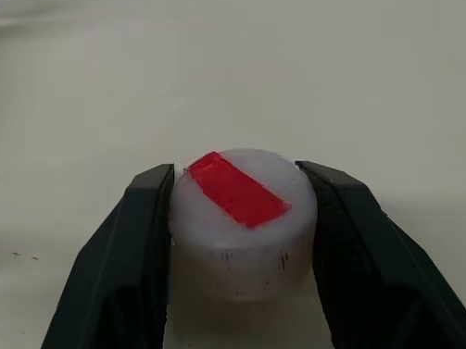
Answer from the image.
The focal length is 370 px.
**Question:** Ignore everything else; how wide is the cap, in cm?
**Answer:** about 3.1 centimeters

